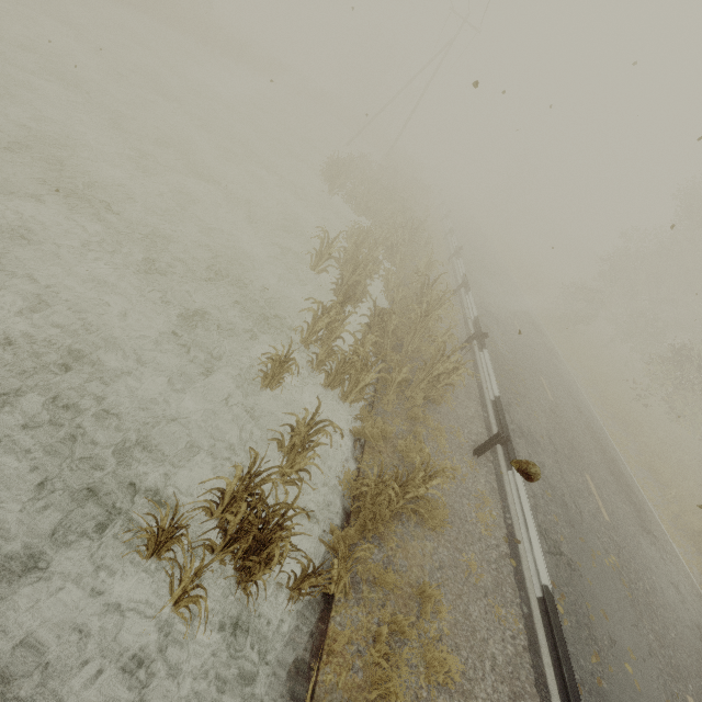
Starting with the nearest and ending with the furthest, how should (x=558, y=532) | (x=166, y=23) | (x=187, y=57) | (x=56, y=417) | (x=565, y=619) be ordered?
(x=56, y=417)
(x=565, y=619)
(x=558, y=532)
(x=187, y=57)
(x=166, y=23)

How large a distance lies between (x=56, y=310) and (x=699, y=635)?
15.3 meters

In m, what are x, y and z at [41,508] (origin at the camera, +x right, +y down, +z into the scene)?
(-3.64, 1.85, 4.12)

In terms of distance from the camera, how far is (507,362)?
14.1 m

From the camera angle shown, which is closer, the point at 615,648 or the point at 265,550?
the point at 265,550

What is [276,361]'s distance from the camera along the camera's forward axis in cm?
673

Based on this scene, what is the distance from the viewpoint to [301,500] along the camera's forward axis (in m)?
6.02

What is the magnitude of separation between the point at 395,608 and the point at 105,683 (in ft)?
11.5

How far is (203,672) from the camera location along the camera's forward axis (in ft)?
12.8

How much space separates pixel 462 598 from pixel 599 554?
15.5 feet

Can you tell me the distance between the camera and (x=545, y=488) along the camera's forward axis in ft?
29.8

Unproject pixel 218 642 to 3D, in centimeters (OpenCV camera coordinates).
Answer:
(-157, 345, 416)

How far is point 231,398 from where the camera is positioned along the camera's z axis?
672 cm

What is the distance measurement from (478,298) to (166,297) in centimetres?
1548

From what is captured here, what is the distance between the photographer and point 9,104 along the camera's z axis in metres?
9.34

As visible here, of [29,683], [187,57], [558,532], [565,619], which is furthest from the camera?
[187,57]

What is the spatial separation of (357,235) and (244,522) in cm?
1138

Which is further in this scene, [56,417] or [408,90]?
[408,90]

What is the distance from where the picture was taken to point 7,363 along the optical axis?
5008 mm

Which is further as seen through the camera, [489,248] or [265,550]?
[489,248]

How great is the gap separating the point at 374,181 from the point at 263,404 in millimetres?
19605

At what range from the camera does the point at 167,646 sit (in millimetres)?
3900
